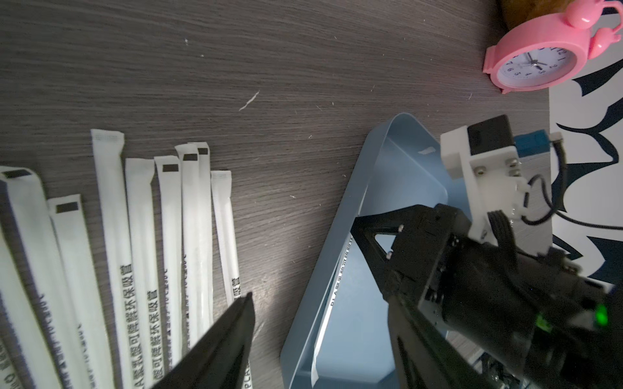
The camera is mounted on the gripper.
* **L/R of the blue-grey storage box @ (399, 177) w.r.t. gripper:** right
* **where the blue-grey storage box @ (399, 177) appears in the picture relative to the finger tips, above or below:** above
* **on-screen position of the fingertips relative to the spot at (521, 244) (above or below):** below
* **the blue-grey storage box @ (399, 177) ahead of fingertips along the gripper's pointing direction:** 0.176 m
